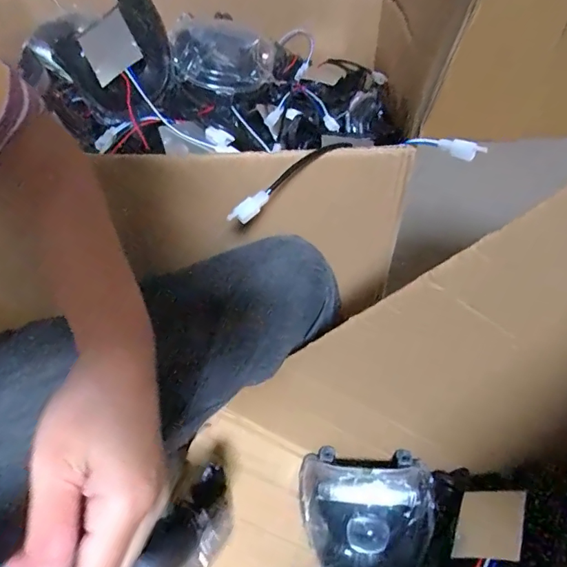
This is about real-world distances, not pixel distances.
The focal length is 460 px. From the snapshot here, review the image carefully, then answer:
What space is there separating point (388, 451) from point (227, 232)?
0.287 m

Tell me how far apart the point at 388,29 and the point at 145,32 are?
42.1cm

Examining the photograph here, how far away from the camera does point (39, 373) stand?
0.363 metres

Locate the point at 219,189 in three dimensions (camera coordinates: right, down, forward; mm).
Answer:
(-57, -84, 408)

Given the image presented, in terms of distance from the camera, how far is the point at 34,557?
0.559 feet

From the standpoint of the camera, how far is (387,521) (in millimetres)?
474

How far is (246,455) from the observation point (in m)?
0.497

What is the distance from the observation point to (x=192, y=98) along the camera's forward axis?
53.3 cm

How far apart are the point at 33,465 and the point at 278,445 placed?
1.161 ft

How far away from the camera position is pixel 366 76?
0.715 meters

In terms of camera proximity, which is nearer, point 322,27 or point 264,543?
point 264,543

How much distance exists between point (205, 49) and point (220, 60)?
1.01 inches

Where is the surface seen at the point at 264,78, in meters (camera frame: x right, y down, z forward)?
(-0.022, -0.232, 0.514)

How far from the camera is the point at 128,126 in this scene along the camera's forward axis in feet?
1.751

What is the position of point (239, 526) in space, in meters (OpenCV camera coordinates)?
(-0.045, 0.246, 0.486)

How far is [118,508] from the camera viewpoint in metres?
0.181

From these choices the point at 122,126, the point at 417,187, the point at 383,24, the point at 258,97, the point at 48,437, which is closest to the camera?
the point at 48,437

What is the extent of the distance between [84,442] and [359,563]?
392 mm

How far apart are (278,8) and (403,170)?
0.832 metres

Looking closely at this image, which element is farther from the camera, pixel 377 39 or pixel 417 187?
pixel 377 39

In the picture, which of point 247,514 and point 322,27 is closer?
point 247,514

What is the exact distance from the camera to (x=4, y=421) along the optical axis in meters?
0.339

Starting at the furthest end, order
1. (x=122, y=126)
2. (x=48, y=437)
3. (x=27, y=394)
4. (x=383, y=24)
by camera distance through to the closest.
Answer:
1. (x=383, y=24)
2. (x=122, y=126)
3. (x=27, y=394)
4. (x=48, y=437)
